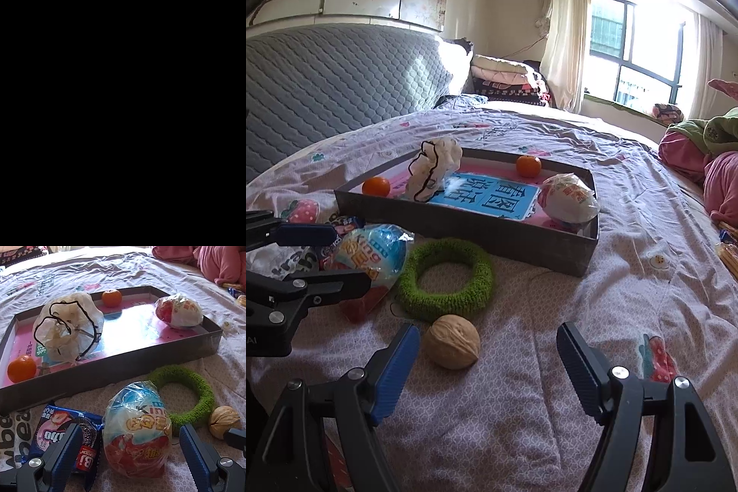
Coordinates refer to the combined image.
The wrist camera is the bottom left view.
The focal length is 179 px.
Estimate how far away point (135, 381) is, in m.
0.198
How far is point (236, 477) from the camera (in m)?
0.062
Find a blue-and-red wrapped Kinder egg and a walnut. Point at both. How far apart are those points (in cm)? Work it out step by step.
Blue-and-red wrapped Kinder egg: pixel (137, 430), depth ≈ 11.2 cm
Walnut: pixel (224, 421), depth ≈ 14.3 cm
Gap in the image plane ≈ 7.9 cm
Depth gap = 14.3 − 11.2 = 3.1 cm
Straight-line distance = √(gap in the image plane² + depth gap²) = √(7.9² + 3.1²) = 8.5 cm
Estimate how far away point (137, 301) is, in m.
0.355
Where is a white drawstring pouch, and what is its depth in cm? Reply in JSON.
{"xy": [68, 325], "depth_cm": 19.7}
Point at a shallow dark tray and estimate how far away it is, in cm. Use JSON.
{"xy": [210, 335], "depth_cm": 21.0}
